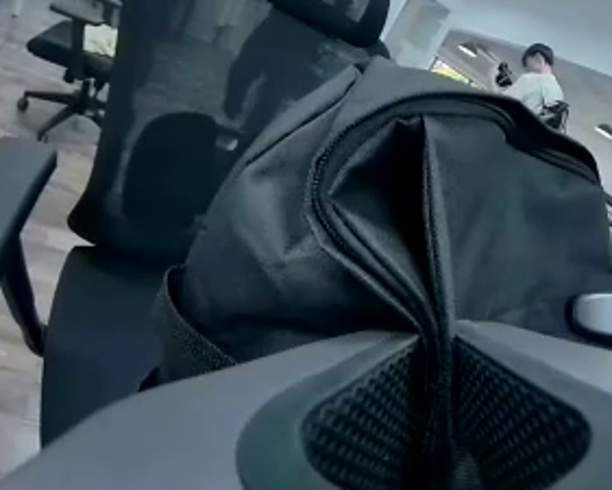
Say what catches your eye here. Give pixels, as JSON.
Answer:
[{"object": "mesh backrest", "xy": [199, 79]}]

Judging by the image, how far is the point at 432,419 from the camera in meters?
0.103

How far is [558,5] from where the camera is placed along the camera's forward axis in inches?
93.79

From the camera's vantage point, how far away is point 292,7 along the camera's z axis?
53.0 cm

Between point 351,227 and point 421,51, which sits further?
point 421,51

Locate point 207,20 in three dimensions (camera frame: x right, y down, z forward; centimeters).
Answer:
(-19.6, -36.9, 51.0)

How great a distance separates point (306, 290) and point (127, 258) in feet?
2.188

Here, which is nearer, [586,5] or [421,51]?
[586,5]

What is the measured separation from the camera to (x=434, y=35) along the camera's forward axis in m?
4.420

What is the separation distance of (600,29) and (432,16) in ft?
9.608

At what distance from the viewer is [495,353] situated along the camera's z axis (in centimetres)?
7.9

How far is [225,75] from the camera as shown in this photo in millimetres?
566

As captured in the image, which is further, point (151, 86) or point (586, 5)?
point (586, 5)

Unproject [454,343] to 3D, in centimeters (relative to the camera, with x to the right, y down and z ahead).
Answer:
(4.3, 3.2, 9.6)

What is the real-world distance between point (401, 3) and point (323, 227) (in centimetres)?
556.4

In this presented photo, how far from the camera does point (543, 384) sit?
0.198 ft

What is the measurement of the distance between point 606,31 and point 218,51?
12.938ft

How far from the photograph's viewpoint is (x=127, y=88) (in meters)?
0.524
